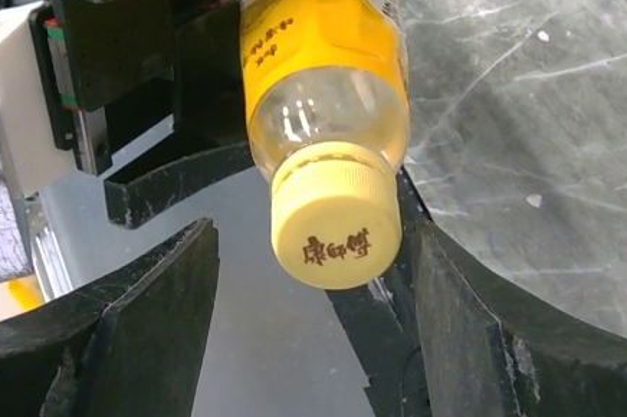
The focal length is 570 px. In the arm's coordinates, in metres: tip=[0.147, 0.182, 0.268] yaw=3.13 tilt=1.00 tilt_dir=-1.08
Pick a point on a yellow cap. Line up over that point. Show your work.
Yellow cap: pixel (338, 230)
Spot straight below the gripper: (576, 175)
Gap right in the picture ~ 0.019 m (measured parallel to the ground, though from here the point appears left of the landing spot)
Gap up in the picture ~ 0.004 m
Picture right, in the arm's axes = (cos(yaw), sin(yaw)) = (cos(3.13), sin(3.13)) = (-1.000, 0.012)
Picture up, in the arm's axes = (-sin(yaw), cos(yaw)) = (-0.012, -1.000)
Move = gap right * picture right + gap up * picture up = 0.019 * (-1.000, 0.012) + 0.004 * (-0.012, -1.000) = (-0.019, -0.004) m
Goal = tip + move = (0.147, 0.182) + (-0.019, -0.004) = (0.128, 0.178) m
Distance to move = sqrt((-0.019)**2 + (-0.004)**2) = 0.019 m
Lined up already (within 0.02 m)? 0.019 < 0.02, so yes
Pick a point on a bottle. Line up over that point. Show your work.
Bottle: pixel (321, 46)
Spot straight below the gripper: (576, 175)
Gap right in the picture ~ -0.009 m
Gap up in the picture ~ 0.050 m
Picture right, in the arm's axes = (cos(yaw), sin(yaw)) = (cos(3.13), sin(3.13)) = (-1.000, 0.012)
Picture up, in the arm's axes = (-sin(yaw), cos(yaw)) = (-0.012, -1.000)
Move = gap right * picture right + gap up * picture up = -0.009 * (-1.000, 0.012) + 0.050 * (-0.012, -1.000) = (0.008, -0.050) m
Goal = tip + move = (0.147, 0.182) + (0.008, -0.050) = (0.155, 0.132) m
Distance to move = sqrt(0.008**2 + (-0.050)**2) = 0.051 m
Lined up already (within 0.02 m)? 0.051 >= 0.02, so no
